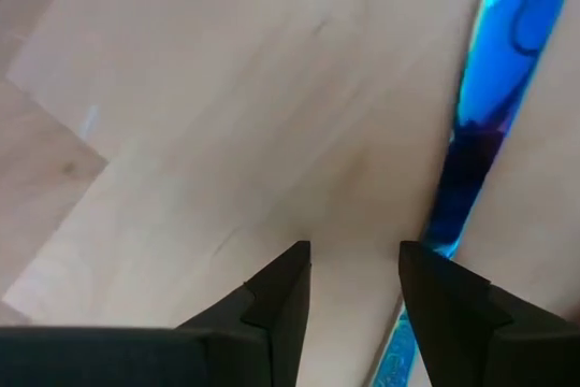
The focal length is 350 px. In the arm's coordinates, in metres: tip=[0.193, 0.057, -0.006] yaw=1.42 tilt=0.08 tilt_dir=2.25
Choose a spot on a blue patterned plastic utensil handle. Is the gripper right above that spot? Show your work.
Blue patterned plastic utensil handle: pixel (513, 23)
Spot straight below the gripper: (356, 255)
Error right in the image ≈ 0.038 m
Error up in the image ≈ 0.067 m
Image right, in the arm's axes = (cos(yaw), sin(yaw)) = (cos(1.42), sin(1.42)) = (0.150, 0.989)
Image up, in the arm's axes = (-sin(yaw), cos(yaw)) = (-0.989, 0.150)
Move = error right · image right + error up · image up = 0.038 · (0.150, 0.989) + 0.067 · (-0.989, 0.150) = (-0.061, 0.048) m
Goal = tip + move = (0.193, 0.057) + (-0.061, 0.048) = (0.132, 0.105) m
Distance to move = √((-0.061)² + 0.048²) = 0.078 m
Lined up (within 0.02 m)? 0.078 ≥ 0.02, so no
